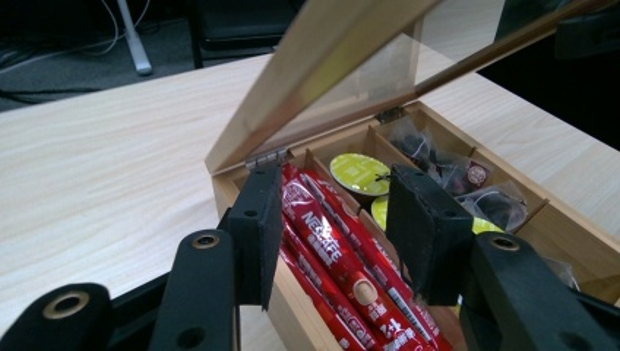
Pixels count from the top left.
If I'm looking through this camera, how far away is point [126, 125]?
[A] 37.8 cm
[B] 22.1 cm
[A] 37.8 cm
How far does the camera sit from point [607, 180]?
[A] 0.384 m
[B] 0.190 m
[A] 0.384 m
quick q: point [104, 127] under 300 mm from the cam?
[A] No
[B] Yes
[A] No
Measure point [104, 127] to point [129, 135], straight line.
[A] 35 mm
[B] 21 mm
[A] 35 mm
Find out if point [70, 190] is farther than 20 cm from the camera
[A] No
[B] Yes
[B] Yes
